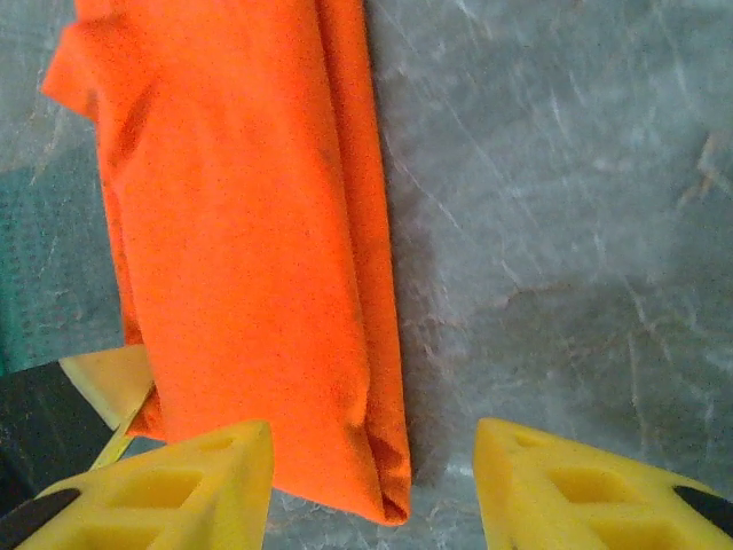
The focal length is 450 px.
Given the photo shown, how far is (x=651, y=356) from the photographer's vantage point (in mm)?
91

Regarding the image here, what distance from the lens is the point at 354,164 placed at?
12.4 cm

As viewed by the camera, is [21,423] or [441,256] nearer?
[441,256]

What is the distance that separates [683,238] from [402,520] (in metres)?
0.106

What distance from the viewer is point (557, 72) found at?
95 mm

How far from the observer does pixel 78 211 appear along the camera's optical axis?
26.4 centimetres

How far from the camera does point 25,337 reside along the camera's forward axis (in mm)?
369

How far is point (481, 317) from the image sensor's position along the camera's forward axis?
114 millimetres

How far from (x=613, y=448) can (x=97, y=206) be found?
0.265 meters

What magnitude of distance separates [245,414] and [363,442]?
0.158ft

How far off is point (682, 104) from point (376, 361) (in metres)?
0.092

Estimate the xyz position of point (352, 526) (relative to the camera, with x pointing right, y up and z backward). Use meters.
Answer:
(-0.007, -0.088, -0.154)

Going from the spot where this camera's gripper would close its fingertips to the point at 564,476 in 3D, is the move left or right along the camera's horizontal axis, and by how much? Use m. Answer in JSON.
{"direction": "right", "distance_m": 0.030}

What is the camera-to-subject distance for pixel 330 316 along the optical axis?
12.8cm

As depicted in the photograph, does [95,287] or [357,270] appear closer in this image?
[357,270]

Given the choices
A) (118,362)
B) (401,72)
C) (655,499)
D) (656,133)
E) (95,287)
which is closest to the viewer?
(655,499)

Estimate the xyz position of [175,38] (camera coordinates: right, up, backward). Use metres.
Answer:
(-0.062, 0.074, -0.142)

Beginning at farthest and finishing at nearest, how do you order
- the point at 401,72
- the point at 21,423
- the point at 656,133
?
the point at 21,423 > the point at 401,72 > the point at 656,133

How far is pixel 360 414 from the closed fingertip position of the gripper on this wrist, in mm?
34

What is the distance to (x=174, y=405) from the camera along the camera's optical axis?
181 mm

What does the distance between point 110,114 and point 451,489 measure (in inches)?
6.52

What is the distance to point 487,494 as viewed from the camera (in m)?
0.084

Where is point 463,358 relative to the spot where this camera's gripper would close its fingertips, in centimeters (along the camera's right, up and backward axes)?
(2.4, 1.2, -2.5)

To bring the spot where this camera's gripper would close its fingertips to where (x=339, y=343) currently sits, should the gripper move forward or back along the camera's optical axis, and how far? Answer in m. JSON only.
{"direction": "forward", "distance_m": 0.034}

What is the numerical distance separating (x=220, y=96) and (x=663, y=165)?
0.121m

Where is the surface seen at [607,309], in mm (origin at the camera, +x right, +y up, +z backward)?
(51, -8, -95)
